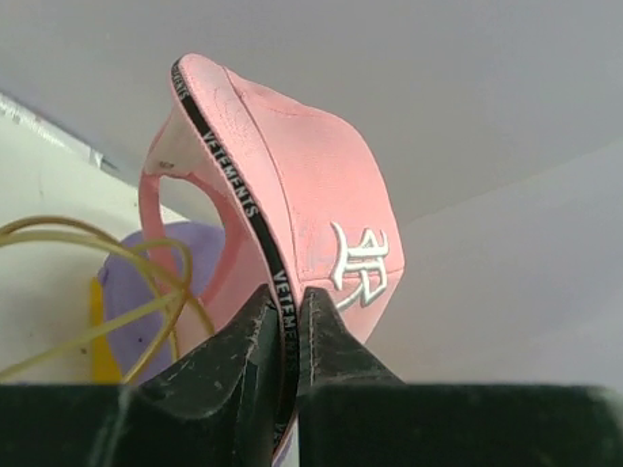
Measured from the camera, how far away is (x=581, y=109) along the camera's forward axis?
692 millimetres

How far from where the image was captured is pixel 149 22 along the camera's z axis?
0.49m

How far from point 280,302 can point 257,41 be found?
1.504ft

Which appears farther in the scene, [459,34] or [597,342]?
[597,342]

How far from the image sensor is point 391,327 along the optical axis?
0.84 meters

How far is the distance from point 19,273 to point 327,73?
14.41 inches

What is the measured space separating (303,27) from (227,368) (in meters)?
0.49

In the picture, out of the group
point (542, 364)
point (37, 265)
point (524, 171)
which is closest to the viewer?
point (37, 265)

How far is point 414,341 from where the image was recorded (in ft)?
2.68

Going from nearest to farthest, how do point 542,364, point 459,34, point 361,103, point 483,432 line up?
point 483,432 < point 459,34 < point 361,103 < point 542,364

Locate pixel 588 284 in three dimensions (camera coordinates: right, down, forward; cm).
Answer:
(38.3, 7.0, 73.0)

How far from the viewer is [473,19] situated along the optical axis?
54.4 cm

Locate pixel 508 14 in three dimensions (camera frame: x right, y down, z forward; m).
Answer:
(0.201, -0.224, 0.543)

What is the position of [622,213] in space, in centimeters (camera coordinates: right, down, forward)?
(43.5, -2.8, 73.9)

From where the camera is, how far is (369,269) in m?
0.23

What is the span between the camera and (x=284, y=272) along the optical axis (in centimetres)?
12.6

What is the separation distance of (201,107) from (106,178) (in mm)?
528

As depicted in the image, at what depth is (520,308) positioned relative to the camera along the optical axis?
76.1cm

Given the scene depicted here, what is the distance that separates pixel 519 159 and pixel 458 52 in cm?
26.2

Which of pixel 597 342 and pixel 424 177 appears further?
pixel 424 177

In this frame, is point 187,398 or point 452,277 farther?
point 452,277

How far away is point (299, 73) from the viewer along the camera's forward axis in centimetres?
57.9

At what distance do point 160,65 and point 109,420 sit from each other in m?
0.56
